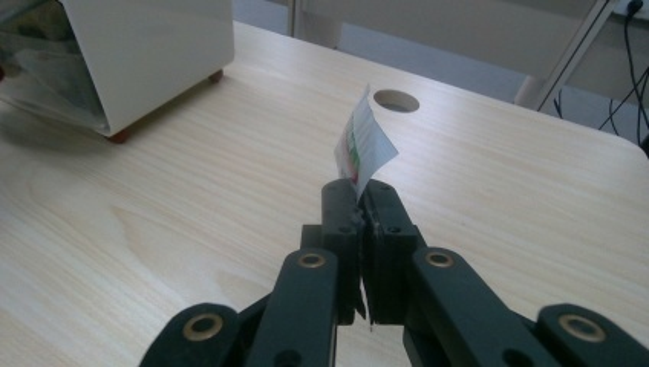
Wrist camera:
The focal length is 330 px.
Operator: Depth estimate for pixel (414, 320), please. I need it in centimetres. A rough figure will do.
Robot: Maybe 7 centimetres.
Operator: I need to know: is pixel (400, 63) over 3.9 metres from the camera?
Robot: No.
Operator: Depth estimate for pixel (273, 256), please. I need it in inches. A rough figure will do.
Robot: Looks like 8 inches.
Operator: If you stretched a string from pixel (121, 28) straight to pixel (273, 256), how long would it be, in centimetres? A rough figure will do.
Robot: roughly 17 centimetres
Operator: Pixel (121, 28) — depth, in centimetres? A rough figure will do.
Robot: Pixel (121, 28) sits about 21 centimetres away.
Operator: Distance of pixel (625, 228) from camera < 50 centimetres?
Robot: Yes.
